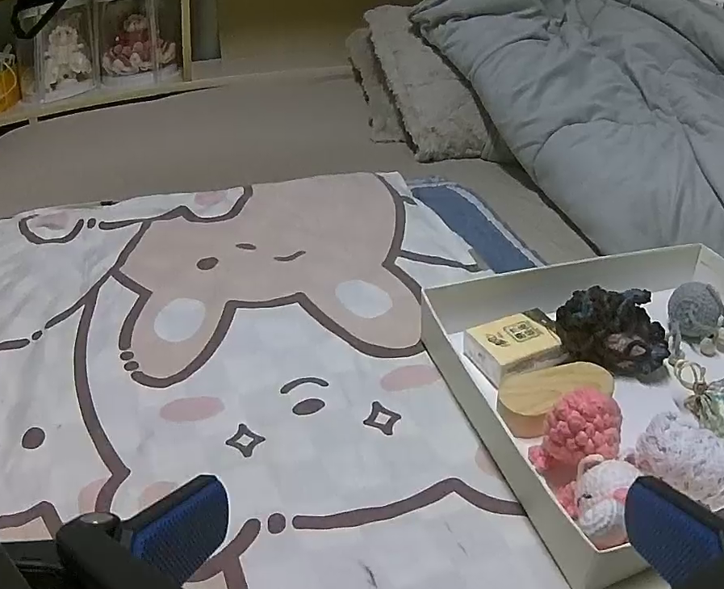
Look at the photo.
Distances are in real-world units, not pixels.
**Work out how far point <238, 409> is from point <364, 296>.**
176 mm or so.

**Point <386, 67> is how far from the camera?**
Point <386, 67> sits about 999 mm away.

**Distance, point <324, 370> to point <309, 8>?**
Approximately 1163 mm.

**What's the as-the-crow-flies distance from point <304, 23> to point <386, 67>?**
They're about 492 mm apart.

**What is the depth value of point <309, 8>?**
1355 mm, roughly.

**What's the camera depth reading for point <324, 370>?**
About 477 mm.

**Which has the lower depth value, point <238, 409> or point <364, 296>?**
It's point <238, 409>.

